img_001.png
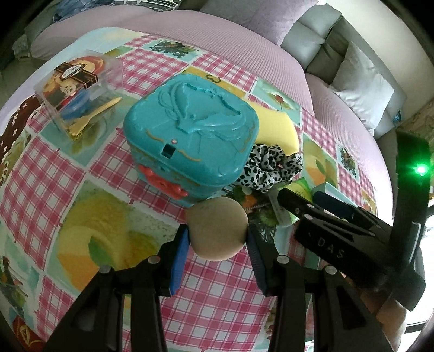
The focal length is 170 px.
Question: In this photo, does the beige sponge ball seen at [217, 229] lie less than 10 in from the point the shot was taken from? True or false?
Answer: True.

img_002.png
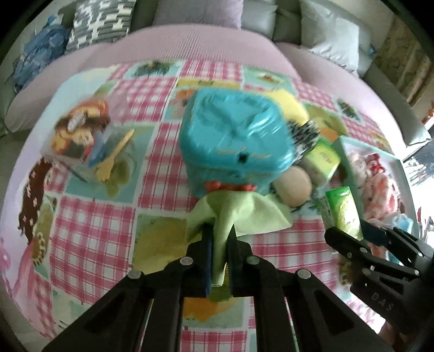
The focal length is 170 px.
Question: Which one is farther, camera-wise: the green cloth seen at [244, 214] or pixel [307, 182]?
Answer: Pixel [307, 182].

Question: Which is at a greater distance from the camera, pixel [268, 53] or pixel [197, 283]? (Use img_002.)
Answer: Pixel [268, 53].

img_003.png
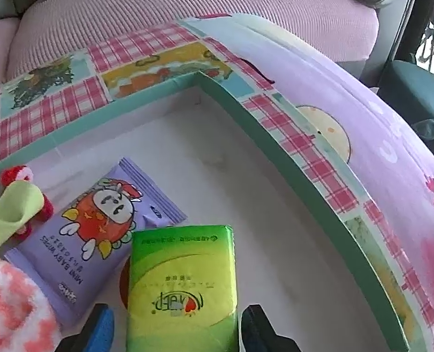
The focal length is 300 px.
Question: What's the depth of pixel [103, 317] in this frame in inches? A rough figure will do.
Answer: 4 in.

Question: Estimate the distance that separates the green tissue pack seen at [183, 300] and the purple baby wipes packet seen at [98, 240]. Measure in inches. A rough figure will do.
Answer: 3 in.

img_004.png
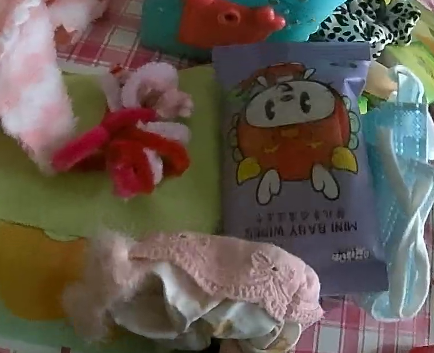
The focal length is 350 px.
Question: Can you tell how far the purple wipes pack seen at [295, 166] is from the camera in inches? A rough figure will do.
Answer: 5 in.

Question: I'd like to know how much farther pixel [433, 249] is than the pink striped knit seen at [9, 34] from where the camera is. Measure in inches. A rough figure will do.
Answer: 3 in.

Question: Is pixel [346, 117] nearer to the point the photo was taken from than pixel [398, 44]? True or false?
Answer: True.

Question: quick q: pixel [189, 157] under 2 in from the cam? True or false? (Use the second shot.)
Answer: False.

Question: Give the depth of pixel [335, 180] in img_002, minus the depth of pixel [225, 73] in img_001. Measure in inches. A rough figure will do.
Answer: -2 in.

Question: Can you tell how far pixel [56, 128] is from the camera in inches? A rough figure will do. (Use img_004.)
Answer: 4 in.

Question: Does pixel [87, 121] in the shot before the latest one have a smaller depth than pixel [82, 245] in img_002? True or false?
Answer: False.

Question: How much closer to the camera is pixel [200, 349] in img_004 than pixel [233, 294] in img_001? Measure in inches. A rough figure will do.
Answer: 2 in.

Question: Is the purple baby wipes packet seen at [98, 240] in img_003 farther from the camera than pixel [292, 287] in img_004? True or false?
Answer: True.

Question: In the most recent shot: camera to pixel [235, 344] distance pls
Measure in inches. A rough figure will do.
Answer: 4 in.

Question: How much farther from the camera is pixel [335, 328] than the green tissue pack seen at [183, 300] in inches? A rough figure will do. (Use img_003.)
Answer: 1 in.

